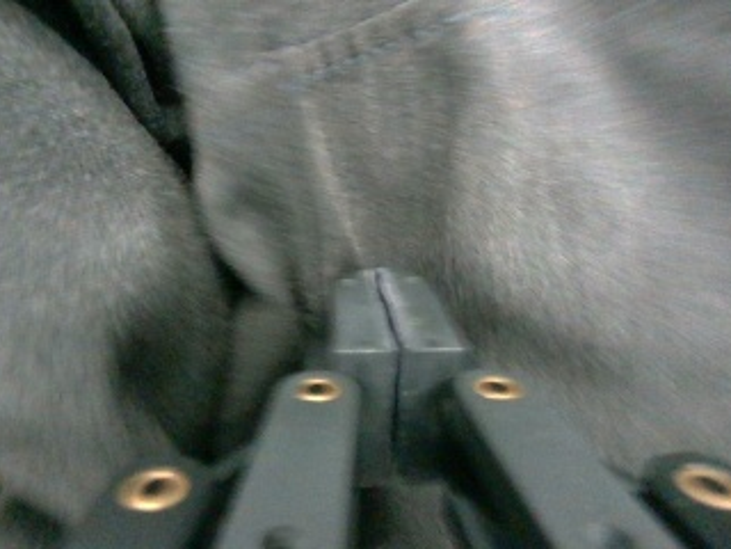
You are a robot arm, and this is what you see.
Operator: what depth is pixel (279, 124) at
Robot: 0.123 metres from the camera.
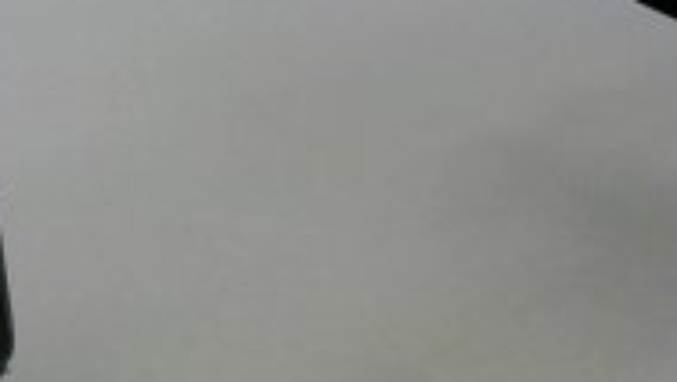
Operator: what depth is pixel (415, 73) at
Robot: 0.414 metres from the camera.
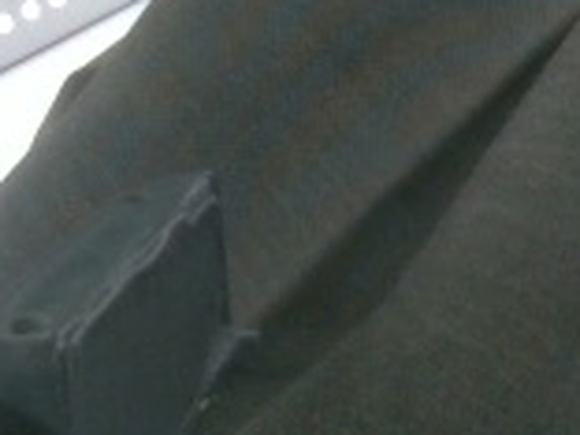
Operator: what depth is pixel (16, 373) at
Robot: 0.070 metres from the camera.
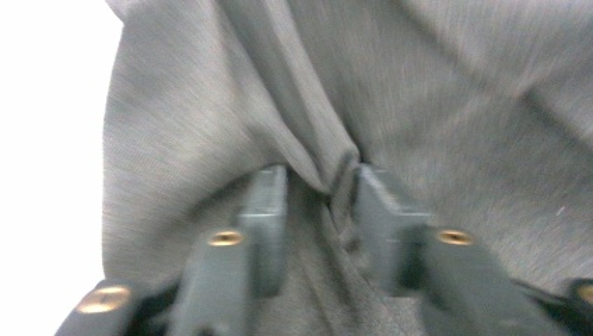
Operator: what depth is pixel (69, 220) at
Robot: 0.131 metres from the camera.
